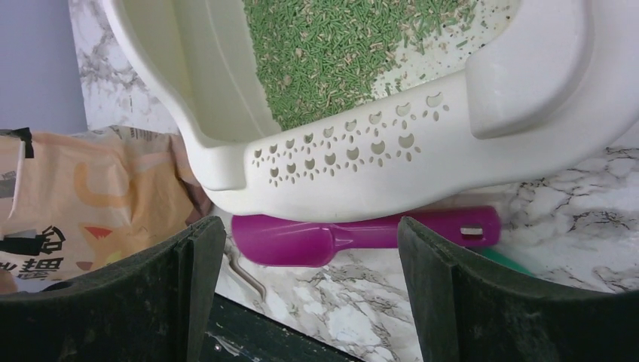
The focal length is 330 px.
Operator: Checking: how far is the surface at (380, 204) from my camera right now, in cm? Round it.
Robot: 17
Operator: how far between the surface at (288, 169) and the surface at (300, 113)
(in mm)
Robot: 103
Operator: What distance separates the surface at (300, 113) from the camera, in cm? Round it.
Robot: 30
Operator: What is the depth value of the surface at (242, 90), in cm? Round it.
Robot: 31
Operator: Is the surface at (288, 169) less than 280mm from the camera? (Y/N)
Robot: Y
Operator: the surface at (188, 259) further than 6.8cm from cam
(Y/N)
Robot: Y
